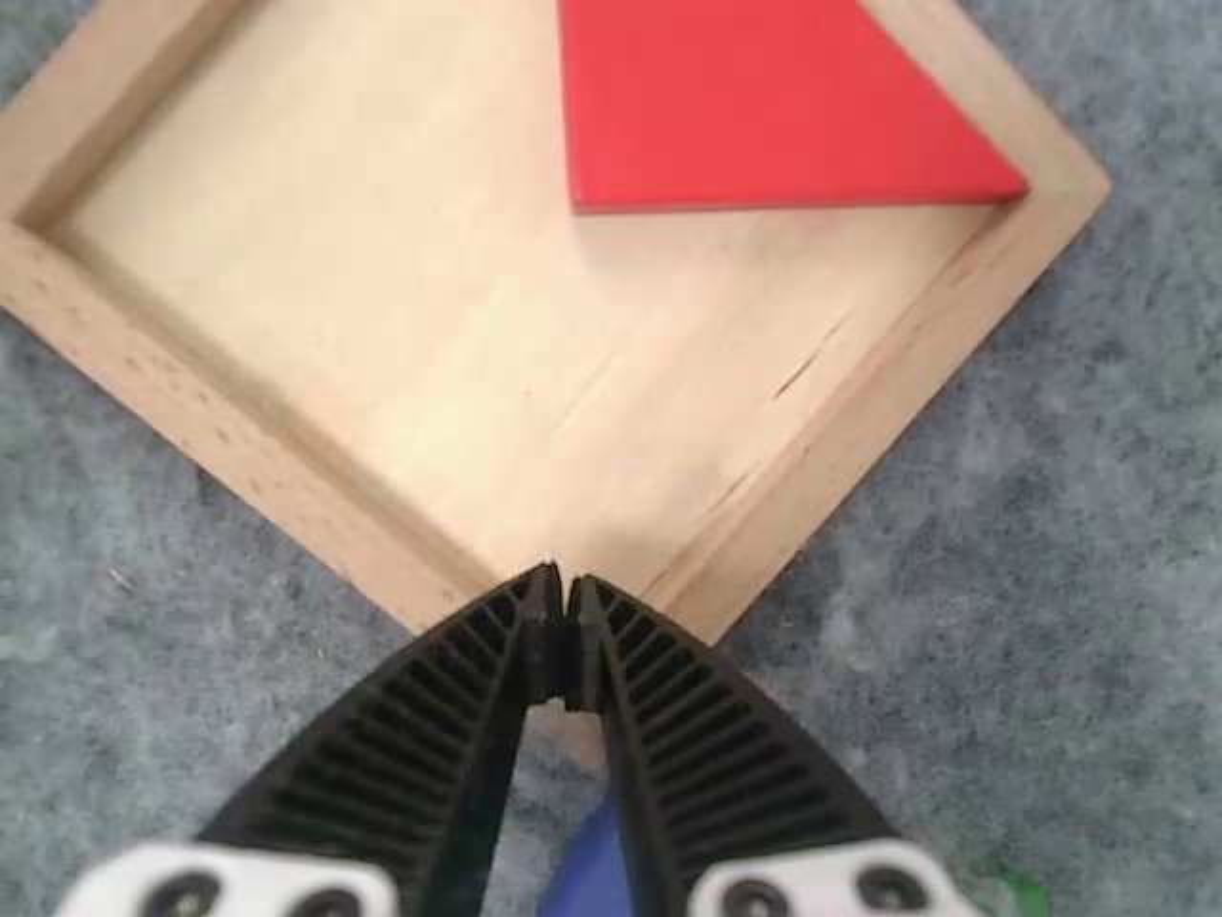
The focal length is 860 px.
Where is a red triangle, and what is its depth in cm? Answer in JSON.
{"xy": [701, 104], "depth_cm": 12.4}
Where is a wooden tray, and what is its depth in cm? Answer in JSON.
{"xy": [291, 224], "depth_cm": 12.6}
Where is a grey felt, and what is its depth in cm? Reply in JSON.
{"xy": [995, 635], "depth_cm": 14.9}
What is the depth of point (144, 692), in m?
0.132
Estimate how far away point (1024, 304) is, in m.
0.142
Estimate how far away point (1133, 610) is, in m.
0.152
